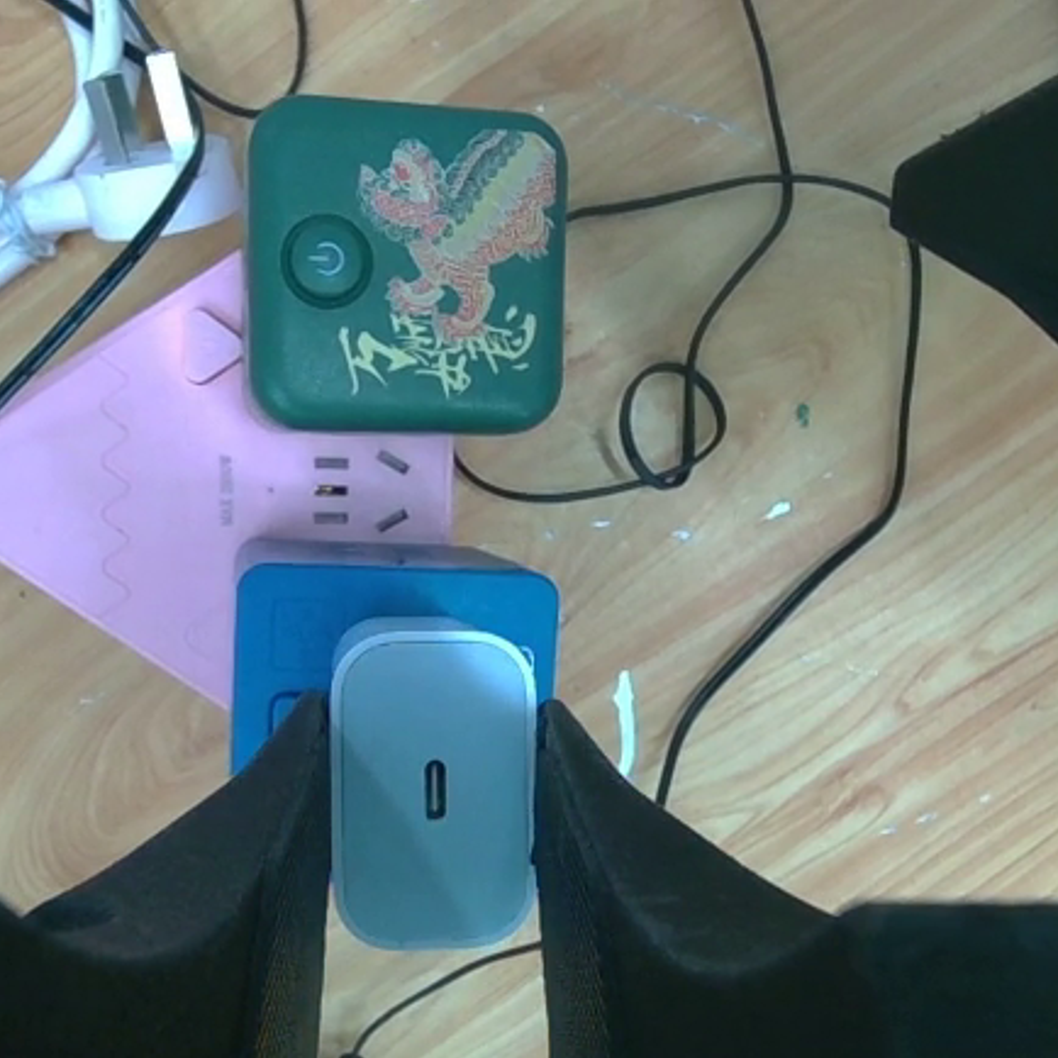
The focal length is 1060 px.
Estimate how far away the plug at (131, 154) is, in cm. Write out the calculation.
Physical span ≈ 2.8 cm
Opposite edges: (78, 171), (195, 135)
Apparent span = √((195 − 78)² + (171 − 135)²) = 122 px
Distance = focal length × physical span ÷ apparent span = 1060 × 2.8 ÷ 122 = 24.3 cm
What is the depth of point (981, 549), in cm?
27.8
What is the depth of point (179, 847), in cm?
9.3
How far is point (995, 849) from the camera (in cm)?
28.7
